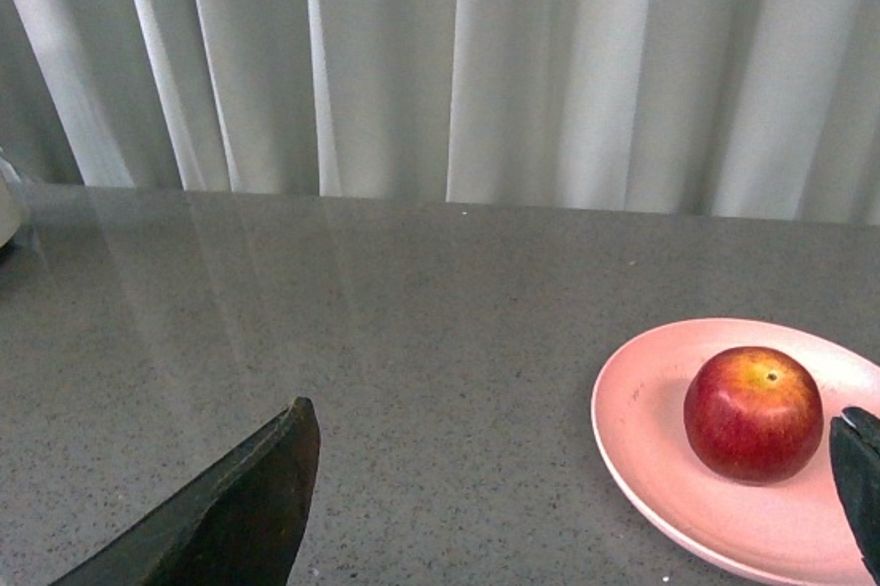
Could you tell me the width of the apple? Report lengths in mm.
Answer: 78 millimetres
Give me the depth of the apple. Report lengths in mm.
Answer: Around 358 millimetres.
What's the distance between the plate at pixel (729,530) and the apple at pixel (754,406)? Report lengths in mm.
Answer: They're about 72 millimetres apart.
